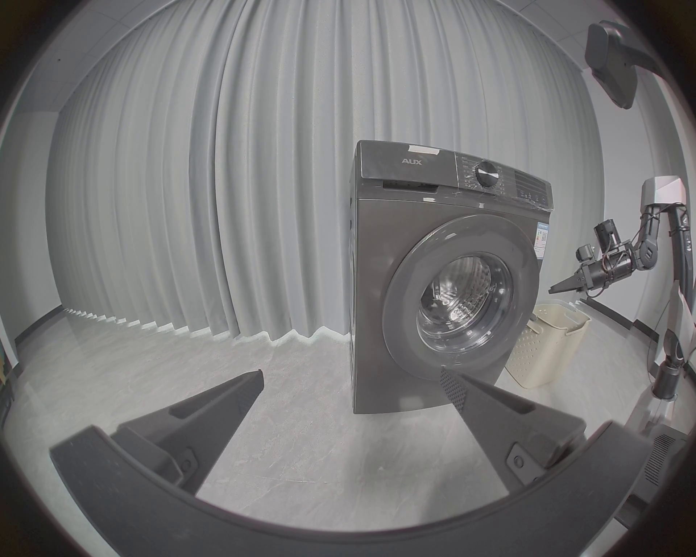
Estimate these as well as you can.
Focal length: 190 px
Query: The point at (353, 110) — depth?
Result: 70 centimetres.
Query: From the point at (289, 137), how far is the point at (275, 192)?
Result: 27 centimetres.
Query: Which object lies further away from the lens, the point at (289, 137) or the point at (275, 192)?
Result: The point at (275, 192).
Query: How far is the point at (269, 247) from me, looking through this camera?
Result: 90 centimetres.
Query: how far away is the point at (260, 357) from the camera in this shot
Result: 89 centimetres.
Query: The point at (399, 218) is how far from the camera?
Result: 38 centimetres.
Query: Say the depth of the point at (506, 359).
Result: 54 centimetres.
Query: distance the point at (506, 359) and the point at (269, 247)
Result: 115 centimetres.
